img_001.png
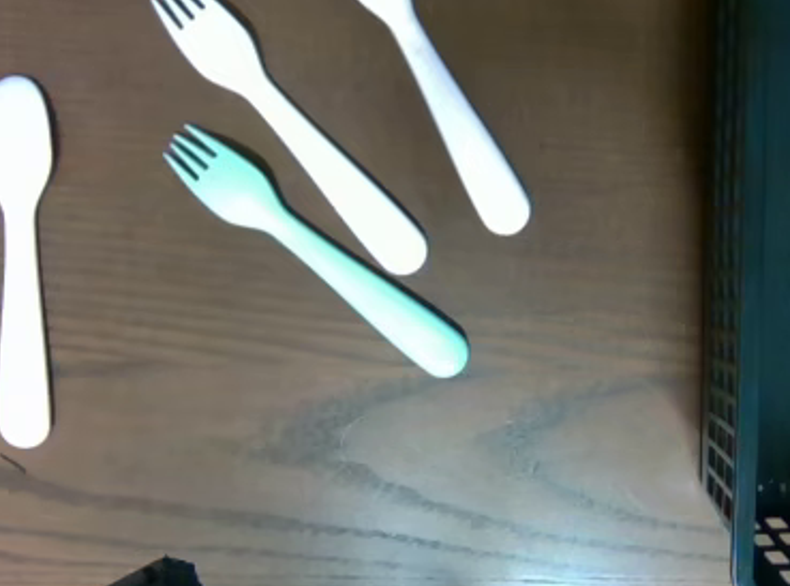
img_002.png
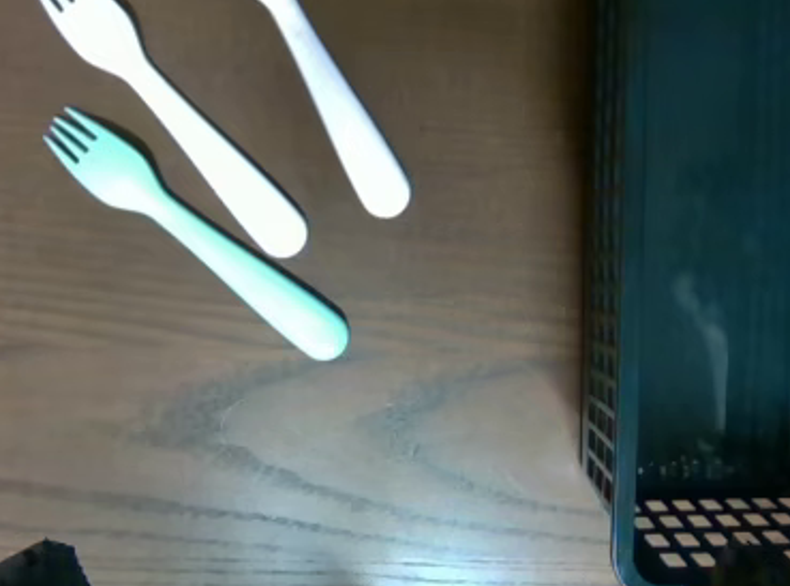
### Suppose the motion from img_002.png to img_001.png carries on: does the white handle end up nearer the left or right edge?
Right.

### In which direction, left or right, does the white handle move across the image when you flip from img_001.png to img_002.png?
Left.

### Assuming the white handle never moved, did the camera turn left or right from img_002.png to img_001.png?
Left.

